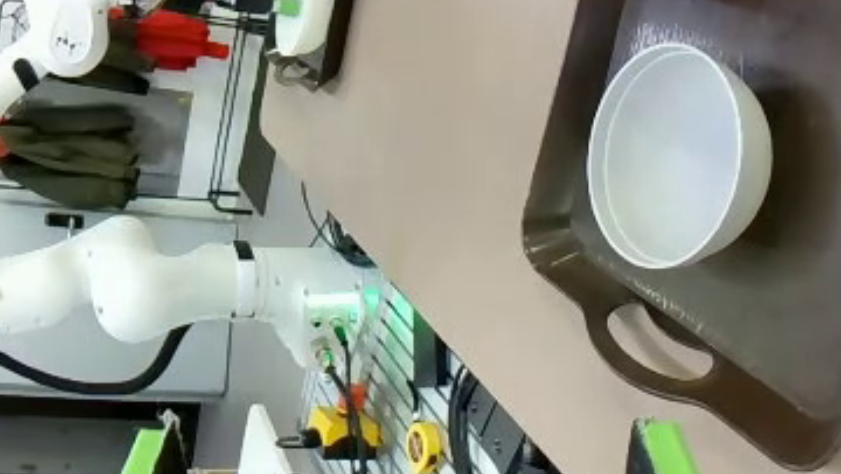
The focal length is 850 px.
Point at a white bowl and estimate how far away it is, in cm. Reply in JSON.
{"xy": [680, 138], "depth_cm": 44.5}
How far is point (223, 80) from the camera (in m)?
4.69
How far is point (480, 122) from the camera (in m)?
0.69
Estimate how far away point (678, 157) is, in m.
0.45
